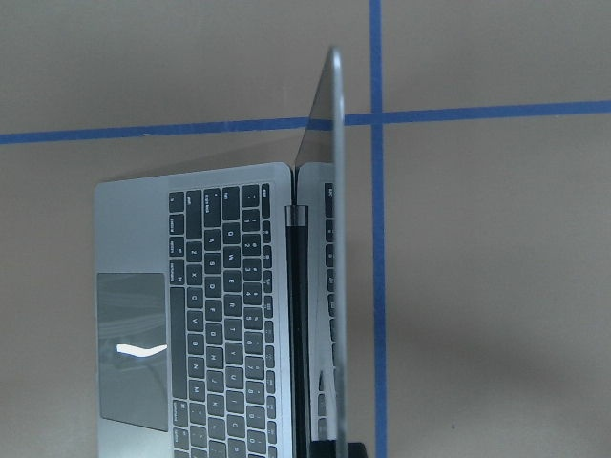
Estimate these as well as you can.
A string stretched from the surface at 411,401 to the surface at 210,288 would measure 203 mm.
The distance from the surface at 136,408 to the surface at 504,444 is 330 mm.
The estimated depth of the surface at 276,33 from the camera is 407 mm.
The picture puts the surface at 147,223 at a depth of 416 mm.
Straight-line distance, the surface at 276,33 to the surface at 237,98: 69 mm.
